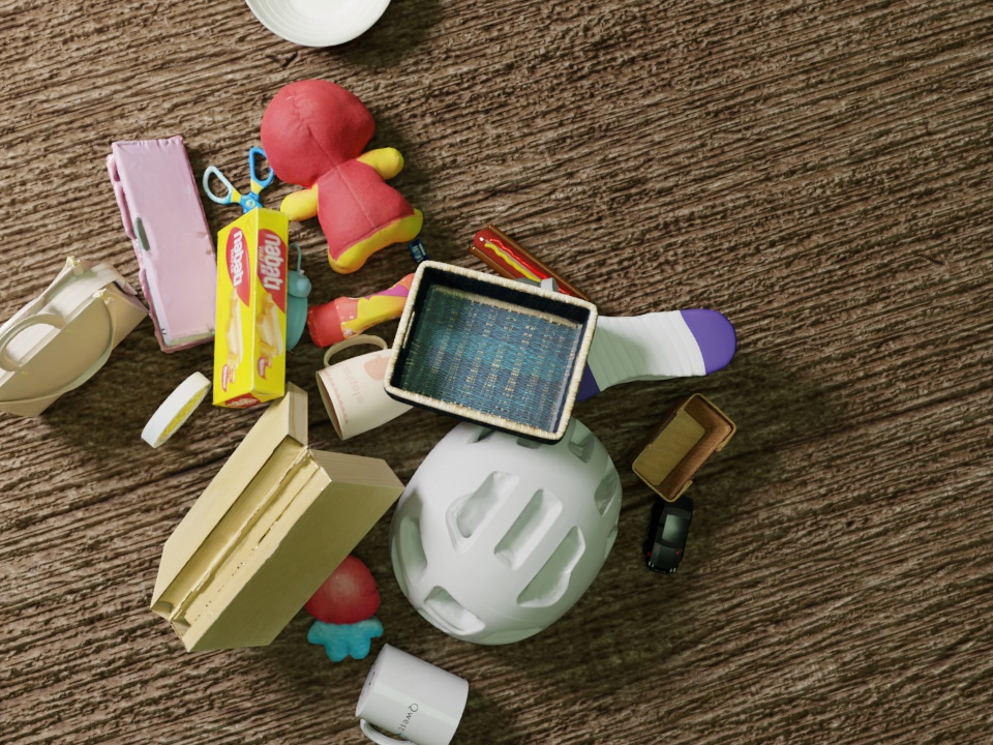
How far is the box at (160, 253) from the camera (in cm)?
104.5
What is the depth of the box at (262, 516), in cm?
97.4
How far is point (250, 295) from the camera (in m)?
0.992
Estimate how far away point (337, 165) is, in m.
0.997
